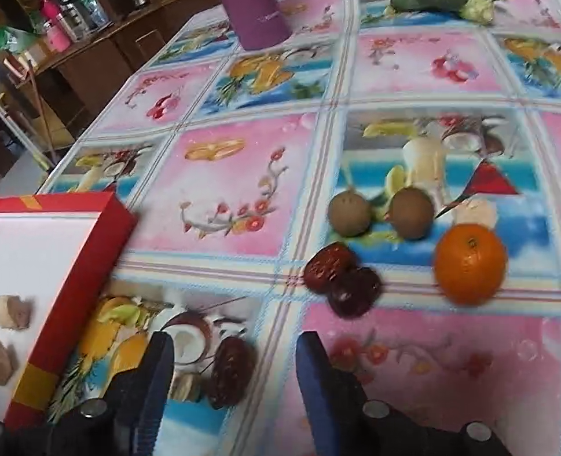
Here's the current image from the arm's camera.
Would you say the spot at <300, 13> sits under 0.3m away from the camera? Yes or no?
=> no
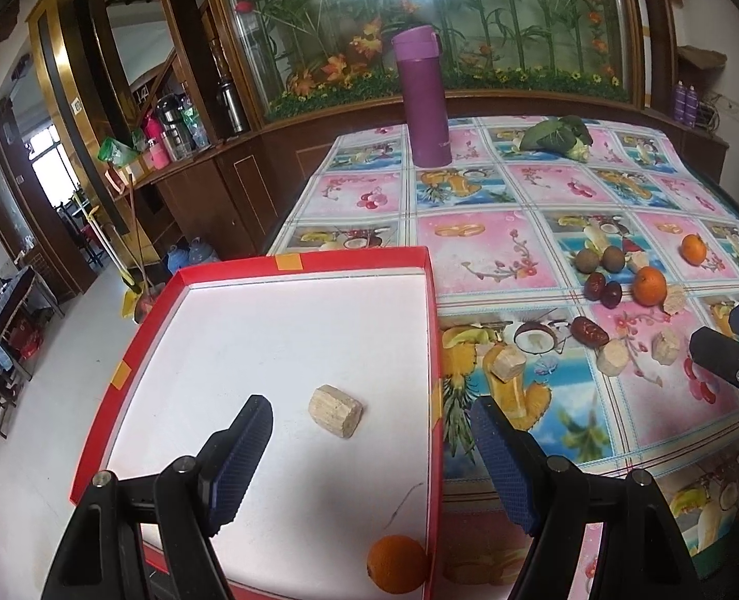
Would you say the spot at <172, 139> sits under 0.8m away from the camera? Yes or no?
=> no
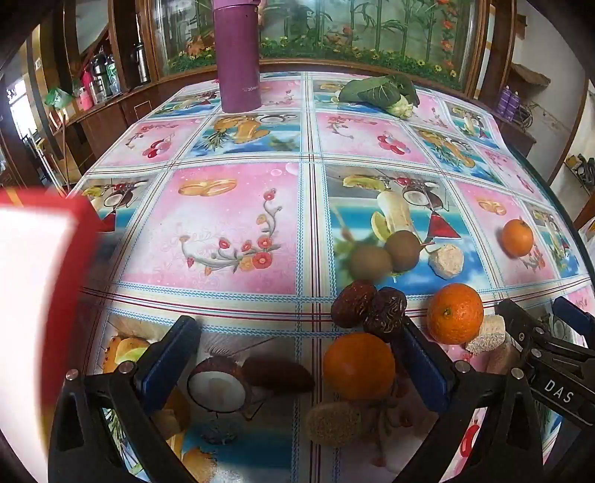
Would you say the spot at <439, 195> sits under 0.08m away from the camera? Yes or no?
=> no
